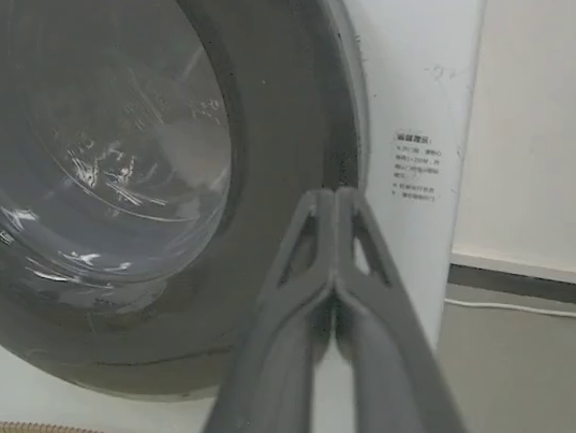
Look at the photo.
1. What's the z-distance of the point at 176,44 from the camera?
38.5 cm.
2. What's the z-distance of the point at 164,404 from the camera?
54.8 cm.
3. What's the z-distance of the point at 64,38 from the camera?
42.2 cm.
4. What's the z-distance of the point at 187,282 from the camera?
41.1 cm.
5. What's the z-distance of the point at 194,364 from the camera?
43.3 cm.
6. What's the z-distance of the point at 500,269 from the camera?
94.2 cm.
